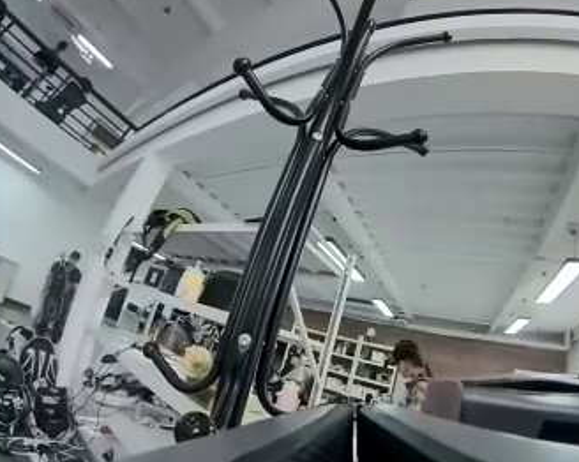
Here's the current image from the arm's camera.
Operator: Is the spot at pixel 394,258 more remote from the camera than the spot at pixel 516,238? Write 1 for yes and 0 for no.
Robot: 1
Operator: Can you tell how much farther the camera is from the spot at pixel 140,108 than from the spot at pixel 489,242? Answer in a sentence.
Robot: Relative to the spot at pixel 489,242, the spot at pixel 140,108 is further back by 2.68 meters.
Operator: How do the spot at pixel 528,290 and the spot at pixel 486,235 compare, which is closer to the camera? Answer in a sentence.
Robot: From the camera's viewpoint, the closer of the spot at pixel 528,290 and the spot at pixel 486,235 is the spot at pixel 486,235.
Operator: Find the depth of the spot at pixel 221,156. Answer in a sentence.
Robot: The camera sees the spot at pixel 221,156 at a depth of 2.75 meters.
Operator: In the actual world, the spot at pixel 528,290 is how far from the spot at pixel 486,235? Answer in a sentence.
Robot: The 3D distance between the spot at pixel 528,290 and the spot at pixel 486,235 comes to 1.58 meters.
